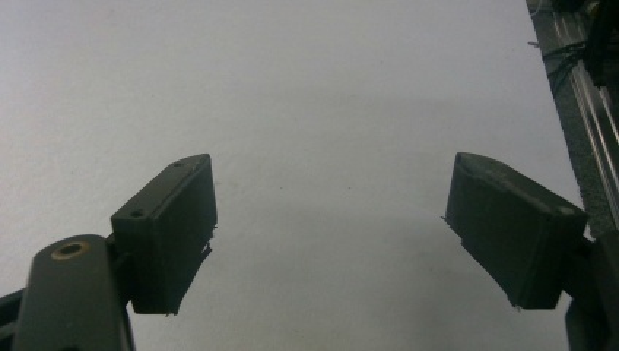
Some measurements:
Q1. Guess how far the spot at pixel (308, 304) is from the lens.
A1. 4.6 in.

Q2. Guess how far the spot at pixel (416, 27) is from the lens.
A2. 7.2 in.

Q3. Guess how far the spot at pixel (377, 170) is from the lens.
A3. 5.5 in.

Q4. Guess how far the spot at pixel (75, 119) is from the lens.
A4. 6.4 in.

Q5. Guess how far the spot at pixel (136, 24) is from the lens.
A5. 7.7 in.

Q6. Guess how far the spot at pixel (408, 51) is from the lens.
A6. 6.8 in.

